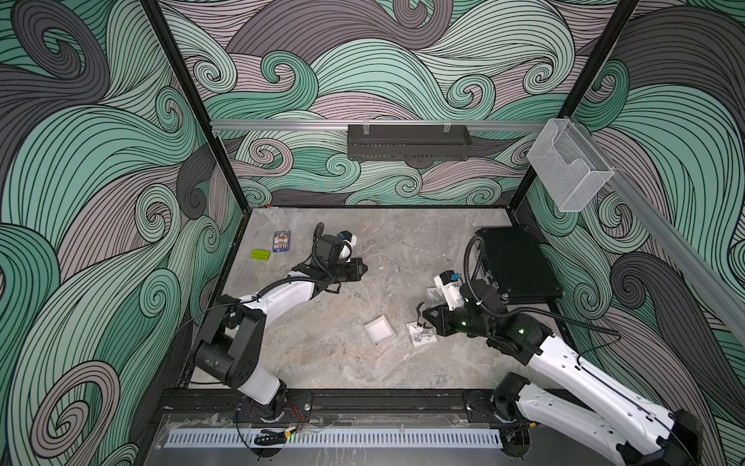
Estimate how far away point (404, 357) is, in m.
0.84
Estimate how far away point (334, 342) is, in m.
0.87
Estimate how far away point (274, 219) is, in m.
1.19
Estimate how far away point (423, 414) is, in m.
0.74
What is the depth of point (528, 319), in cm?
54.2
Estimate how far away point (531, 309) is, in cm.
57.5
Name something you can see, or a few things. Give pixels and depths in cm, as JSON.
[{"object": "blue playing card box", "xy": [281, 238], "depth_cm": 110.5}, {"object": "white slotted cable duct", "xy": [235, 438], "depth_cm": 71.0}, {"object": "green toy building brick", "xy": [256, 254], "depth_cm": 105.4}, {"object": "right black corner post", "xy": [520, 190], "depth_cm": 118.8}]
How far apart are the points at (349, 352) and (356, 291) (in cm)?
20.5
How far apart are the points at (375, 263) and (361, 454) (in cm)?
56.0
